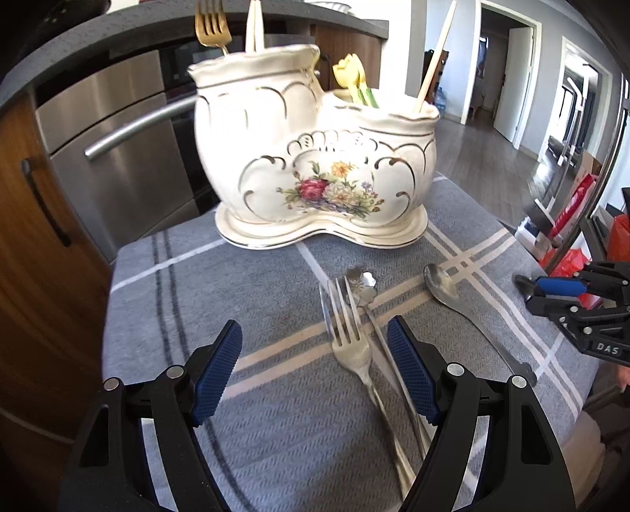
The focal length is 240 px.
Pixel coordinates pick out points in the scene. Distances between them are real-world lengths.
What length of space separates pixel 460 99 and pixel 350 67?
347.4 centimetres

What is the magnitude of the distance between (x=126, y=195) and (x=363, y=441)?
0.412 m

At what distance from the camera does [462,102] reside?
227.2cm

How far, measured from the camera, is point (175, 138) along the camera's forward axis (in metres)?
0.308

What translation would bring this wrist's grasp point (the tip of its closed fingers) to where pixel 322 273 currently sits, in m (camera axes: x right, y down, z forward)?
(0.006, -0.025, 0.055)

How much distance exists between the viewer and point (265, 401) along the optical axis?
0.399 ft

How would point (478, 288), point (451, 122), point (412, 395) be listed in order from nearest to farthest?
1. point (412, 395)
2. point (478, 288)
3. point (451, 122)

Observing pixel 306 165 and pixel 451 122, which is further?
pixel 451 122

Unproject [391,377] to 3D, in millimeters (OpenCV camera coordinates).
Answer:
(47, 72, 130)

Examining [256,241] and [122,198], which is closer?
[256,241]

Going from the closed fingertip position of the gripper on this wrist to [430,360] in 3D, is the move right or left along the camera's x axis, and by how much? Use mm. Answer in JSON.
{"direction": "right", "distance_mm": 43}

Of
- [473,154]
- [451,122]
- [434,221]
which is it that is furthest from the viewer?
[451,122]

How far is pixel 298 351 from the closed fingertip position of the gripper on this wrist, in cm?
2.8

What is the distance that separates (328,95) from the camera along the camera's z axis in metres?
0.126

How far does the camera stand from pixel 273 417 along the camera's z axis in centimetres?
11.6

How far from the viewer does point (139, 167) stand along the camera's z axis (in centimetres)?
27.8

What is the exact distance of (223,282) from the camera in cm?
17.8

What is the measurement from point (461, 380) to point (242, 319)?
13.7cm

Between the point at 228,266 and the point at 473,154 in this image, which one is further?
the point at 473,154

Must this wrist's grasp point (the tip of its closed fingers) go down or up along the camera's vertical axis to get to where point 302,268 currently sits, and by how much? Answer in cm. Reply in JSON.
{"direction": "up", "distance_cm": 2.9}

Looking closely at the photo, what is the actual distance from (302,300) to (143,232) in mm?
337

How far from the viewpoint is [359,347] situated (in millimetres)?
145

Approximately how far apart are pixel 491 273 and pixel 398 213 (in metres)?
0.119

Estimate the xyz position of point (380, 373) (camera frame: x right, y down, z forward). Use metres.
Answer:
(0.040, 0.069, 0.133)

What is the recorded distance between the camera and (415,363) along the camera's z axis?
0.080 meters

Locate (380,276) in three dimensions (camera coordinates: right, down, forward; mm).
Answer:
(51, 13, 182)

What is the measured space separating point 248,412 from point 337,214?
14.5cm
